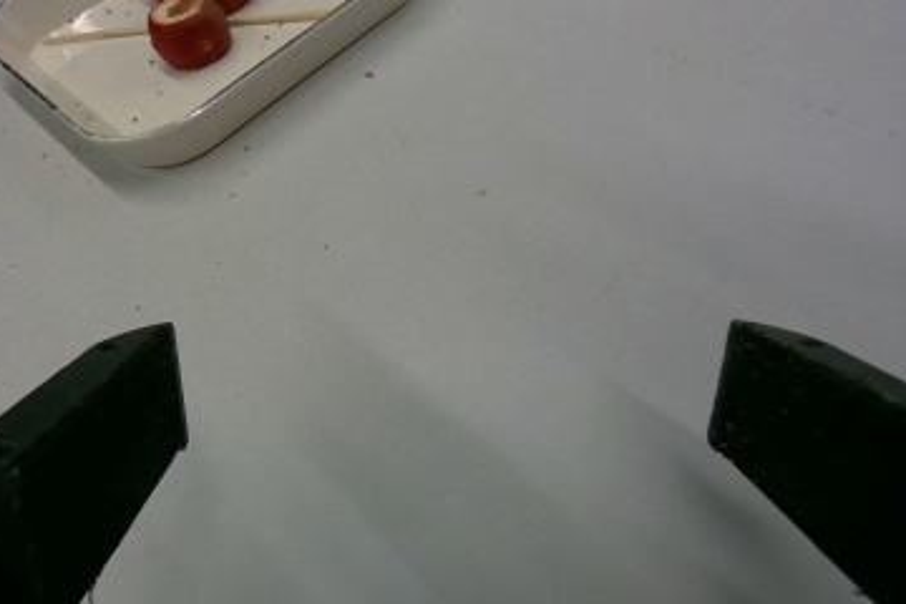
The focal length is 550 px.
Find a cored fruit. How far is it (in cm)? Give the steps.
Location: (190, 31)
Edges: (152, 35), (230, 35)
Apparent size = 230 − 152 = 78 px
True size ≈ 2.7 cm
Depth = focal length × true size / apparent size = 550 × 2.7 / 78 = 19.0 cm
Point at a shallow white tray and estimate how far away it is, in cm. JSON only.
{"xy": [152, 111], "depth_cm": 19.9}
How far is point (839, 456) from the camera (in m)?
0.065
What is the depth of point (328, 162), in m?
0.171
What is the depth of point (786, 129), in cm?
14.6
